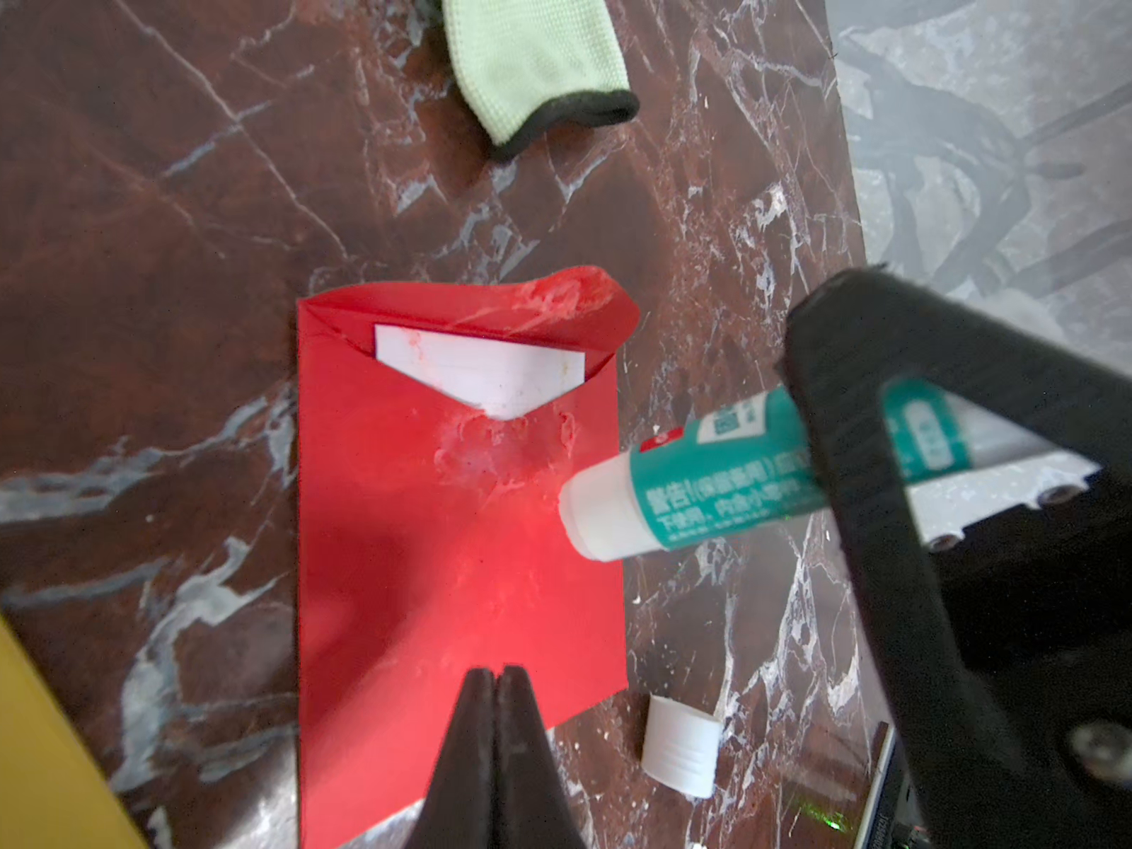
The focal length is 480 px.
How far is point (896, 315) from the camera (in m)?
0.069
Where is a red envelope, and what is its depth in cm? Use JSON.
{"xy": [446, 574], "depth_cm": 12.1}
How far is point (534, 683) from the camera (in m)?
0.139
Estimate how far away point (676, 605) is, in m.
0.193
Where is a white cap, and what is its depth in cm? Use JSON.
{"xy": [680, 746], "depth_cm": 15.9}
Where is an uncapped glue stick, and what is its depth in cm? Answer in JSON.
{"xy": [689, 493], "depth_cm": 9.3}
